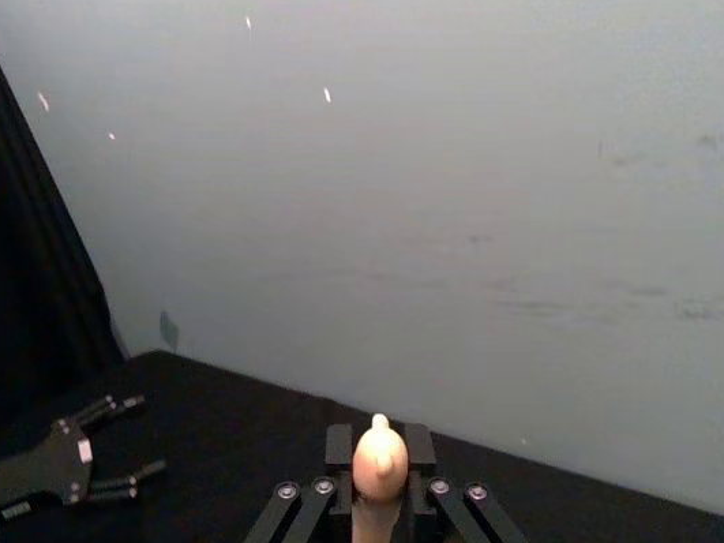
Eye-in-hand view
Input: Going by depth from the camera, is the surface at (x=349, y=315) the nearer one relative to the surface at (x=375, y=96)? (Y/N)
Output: N.
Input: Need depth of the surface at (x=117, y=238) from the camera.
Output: Approx. 34.7 in.
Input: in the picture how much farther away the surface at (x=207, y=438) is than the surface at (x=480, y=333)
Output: Approx. 6.3 in.
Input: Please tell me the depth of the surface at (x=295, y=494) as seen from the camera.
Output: Approx. 5.1 in.
